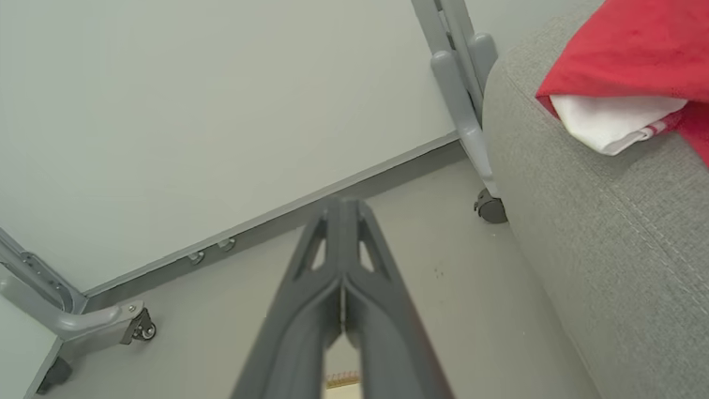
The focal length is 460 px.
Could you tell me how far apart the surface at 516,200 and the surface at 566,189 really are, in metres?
0.120
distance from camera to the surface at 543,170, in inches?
14.7
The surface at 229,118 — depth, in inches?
32.5
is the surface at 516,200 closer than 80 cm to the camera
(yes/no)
Yes
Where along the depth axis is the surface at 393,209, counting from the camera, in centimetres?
89.8
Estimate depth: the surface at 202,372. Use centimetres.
81.0
